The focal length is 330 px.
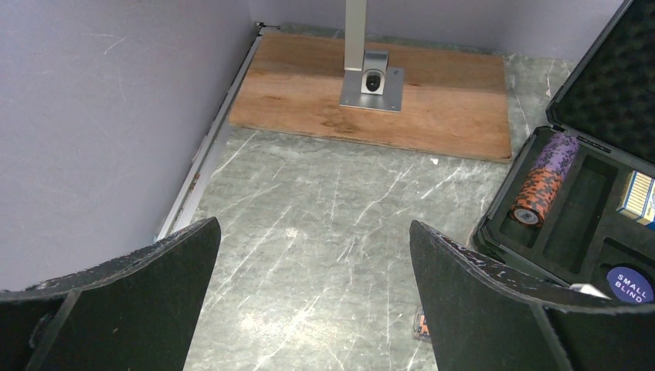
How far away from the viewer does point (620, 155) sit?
43.6cm

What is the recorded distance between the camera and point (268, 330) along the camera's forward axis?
0.40 meters

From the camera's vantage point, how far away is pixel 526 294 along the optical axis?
0.231 feet

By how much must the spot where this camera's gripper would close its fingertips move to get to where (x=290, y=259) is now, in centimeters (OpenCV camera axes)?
(-4.1, 7.6, 28.7)

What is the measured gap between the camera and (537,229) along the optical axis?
15.66 inches

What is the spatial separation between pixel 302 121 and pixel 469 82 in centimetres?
29.1

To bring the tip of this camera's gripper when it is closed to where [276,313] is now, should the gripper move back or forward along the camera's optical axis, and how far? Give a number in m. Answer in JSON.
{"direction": "forward", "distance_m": 0.256}

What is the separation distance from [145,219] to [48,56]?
0.23 meters

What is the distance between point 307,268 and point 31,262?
0.28m

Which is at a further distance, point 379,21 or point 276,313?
point 379,21

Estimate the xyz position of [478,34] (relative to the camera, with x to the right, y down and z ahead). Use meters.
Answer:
(0.276, -0.278, 0.600)

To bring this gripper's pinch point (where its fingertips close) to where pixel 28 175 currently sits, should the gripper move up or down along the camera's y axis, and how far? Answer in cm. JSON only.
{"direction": "up", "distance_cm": 2.8}

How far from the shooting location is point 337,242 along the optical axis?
446mm

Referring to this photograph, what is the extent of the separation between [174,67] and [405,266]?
1.371 ft

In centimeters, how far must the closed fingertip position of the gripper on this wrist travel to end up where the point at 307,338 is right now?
29.0

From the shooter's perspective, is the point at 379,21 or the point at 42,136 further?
the point at 379,21

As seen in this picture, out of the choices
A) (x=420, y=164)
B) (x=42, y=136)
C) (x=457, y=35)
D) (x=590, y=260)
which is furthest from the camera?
(x=457, y=35)

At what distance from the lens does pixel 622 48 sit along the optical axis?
415 millimetres

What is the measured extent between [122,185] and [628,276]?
2.005 ft

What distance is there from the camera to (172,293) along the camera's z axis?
106 mm

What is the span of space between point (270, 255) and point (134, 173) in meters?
0.21

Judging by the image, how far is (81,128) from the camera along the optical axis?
0.34 metres

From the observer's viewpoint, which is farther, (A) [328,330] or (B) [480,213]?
(B) [480,213]

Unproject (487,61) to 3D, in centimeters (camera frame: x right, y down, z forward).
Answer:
(28.4, -22.2, 58.4)

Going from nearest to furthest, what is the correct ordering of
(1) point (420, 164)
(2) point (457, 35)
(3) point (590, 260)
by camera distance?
(3) point (590, 260) < (1) point (420, 164) < (2) point (457, 35)

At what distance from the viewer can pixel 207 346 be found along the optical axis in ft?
1.28

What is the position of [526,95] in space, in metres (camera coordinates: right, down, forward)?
(0.339, -0.156, 0.560)
